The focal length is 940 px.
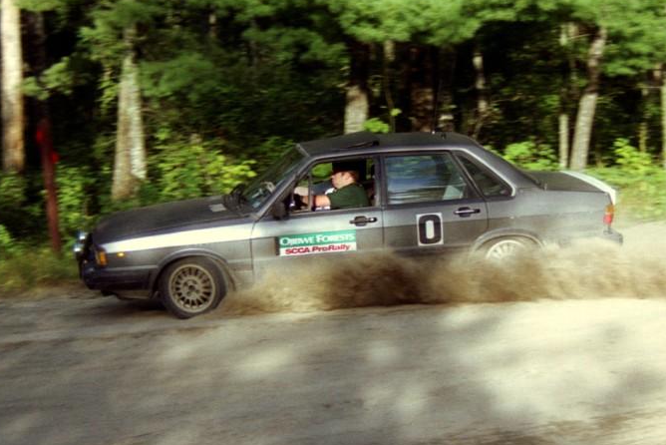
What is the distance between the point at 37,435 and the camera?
6279 mm

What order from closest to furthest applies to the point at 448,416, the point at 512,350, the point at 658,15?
the point at 448,416 → the point at 512,350 → the point at 658,15

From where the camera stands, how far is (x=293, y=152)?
924cm

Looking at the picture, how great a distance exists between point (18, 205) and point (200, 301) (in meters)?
7.76

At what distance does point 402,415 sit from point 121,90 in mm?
12500

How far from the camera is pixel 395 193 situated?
8.72m

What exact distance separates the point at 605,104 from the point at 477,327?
39.4ft

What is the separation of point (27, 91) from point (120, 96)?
167cm

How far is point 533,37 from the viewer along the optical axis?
16.7 meters

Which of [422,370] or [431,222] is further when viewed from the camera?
[431,222]

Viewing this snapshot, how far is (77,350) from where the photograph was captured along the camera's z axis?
8.07 meters

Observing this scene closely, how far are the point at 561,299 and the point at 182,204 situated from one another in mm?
3846

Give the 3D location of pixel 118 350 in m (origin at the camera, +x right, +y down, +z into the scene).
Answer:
(-1.80, 1.08, 7.96)

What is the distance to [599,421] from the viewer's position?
5.89m

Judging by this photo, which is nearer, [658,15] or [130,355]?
[130,355]

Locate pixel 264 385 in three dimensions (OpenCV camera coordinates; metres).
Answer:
(-0.50, 1.19, 6.89)

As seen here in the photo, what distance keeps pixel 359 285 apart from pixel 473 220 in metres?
1.21

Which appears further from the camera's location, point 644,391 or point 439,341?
point 439,341

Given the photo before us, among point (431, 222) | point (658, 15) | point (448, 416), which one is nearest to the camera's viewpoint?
point (448, 416)

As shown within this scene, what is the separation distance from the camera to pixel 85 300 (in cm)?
991

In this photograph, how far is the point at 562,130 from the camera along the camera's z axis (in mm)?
17525

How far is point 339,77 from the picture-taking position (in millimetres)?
17814

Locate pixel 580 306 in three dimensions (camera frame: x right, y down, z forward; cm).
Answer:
(219, 75, 832)
